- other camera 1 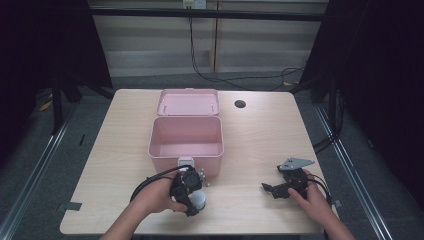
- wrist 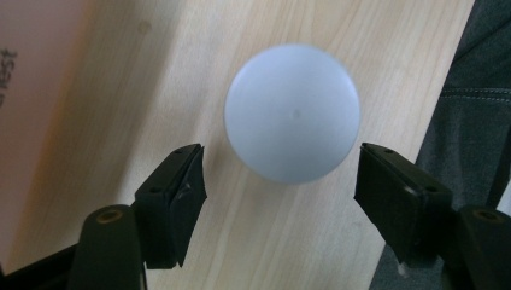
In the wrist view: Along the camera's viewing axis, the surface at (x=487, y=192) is 20.2 centimeters out.
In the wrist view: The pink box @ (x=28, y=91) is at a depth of 9.5 centimeters.
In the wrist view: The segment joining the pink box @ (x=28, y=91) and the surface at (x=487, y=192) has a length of 29.0 centimeters.
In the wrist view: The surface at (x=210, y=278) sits 13.3 centimeters from the camera.
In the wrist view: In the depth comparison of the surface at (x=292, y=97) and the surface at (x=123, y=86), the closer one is the surface at (x=292, y=97).
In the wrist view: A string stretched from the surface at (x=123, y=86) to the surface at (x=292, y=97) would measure 8.3 centimeters.
